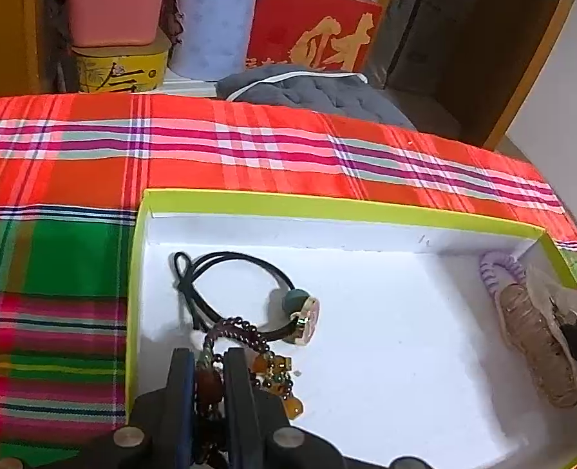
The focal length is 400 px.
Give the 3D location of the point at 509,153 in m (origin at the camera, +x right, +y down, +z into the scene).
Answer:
(1.152, -0.417, 1.786)

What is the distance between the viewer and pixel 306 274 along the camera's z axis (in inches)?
7.57

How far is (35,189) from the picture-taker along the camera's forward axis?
0.180 m

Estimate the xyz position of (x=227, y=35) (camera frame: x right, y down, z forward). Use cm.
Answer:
(-12.0, -44.7, 80.2)

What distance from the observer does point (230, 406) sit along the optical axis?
0.089 m

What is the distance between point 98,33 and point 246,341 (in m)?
0.728

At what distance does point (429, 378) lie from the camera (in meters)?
0.175

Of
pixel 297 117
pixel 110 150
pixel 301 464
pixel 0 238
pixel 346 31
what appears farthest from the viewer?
pixel 346 31

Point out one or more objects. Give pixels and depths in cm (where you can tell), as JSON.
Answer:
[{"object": "round pink pendant", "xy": [304, 319], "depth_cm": 16.3}, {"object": "purple spiral hair tie", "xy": [498, 270]}]

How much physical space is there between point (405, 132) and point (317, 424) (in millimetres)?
271

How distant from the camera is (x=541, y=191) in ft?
1.239

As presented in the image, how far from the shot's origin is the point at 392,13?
1485 millimetres

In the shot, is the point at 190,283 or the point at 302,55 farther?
the point at 302,55

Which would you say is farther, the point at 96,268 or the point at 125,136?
the point at 125,136

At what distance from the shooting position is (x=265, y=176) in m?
0.240

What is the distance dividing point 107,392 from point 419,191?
0.802ft

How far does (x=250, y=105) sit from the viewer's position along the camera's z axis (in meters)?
0.290

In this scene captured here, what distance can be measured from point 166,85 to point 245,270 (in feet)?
2.464
